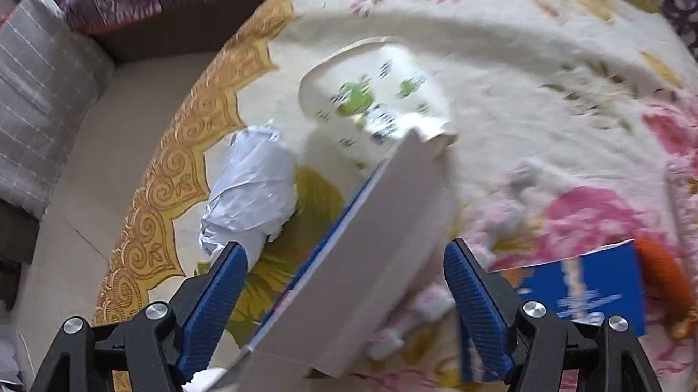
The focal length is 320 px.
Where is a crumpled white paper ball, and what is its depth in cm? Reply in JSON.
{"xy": [253, 193], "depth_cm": 16.2}
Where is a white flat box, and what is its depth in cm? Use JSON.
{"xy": [367, 278], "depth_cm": 12.7}
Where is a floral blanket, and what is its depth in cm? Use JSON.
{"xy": [533, 92], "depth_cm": 18.9}
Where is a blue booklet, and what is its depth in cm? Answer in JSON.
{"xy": [580, 290], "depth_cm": 11.7}
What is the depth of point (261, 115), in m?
0.242
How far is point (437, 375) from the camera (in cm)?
13.4
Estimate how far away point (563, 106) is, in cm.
17.8
